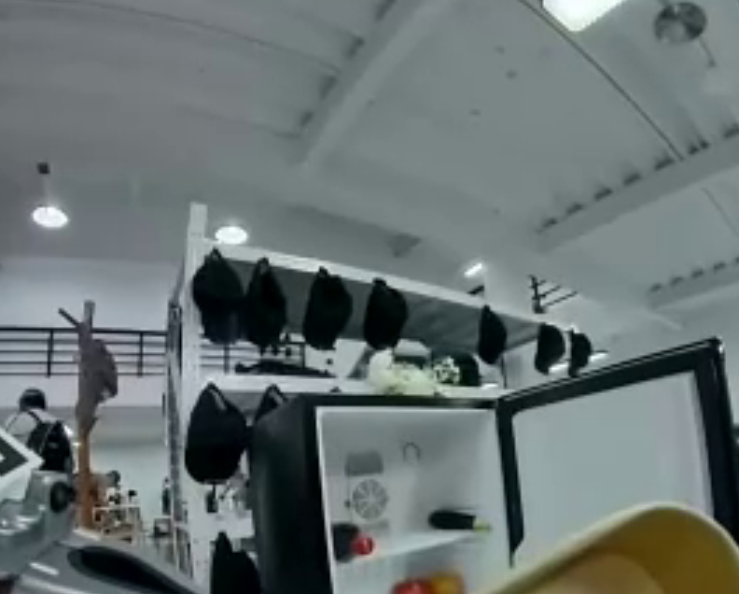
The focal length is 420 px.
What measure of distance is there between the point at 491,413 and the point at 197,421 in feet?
2.535

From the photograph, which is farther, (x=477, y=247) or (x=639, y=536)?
(x=477, y=247)

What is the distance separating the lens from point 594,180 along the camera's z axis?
9.016 feet

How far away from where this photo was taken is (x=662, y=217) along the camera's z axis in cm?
299.7

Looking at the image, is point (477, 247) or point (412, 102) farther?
point (477, 247)

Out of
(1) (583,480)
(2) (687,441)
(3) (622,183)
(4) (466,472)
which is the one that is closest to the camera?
(2) (687,441)

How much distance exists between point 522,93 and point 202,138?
1654 millimetres

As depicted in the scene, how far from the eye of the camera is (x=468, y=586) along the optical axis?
0.719 m

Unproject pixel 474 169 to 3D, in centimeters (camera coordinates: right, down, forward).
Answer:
(63.8, -82.4, 271.4)

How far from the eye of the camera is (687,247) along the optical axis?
3373 mm

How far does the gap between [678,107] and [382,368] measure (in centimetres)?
244.2

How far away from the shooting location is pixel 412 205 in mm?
2760

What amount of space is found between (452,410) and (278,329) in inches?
29.14

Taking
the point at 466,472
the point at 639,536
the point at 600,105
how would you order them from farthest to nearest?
the point at 600,105, the point at 466,472, the point at 639,536

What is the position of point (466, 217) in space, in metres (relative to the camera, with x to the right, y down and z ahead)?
(0.650, -0.567, 2.973)

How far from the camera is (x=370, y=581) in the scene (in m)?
0.720

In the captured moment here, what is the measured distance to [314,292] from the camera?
143.0 centimetres

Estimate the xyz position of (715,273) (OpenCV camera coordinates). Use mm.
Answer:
(3468, -481, 3623)

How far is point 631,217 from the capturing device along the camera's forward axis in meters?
2.773

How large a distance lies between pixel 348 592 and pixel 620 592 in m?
0.766

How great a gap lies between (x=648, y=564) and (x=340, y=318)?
52.70 inches

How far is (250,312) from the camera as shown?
1.288 m

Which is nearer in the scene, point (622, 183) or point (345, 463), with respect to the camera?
point (345, 463)
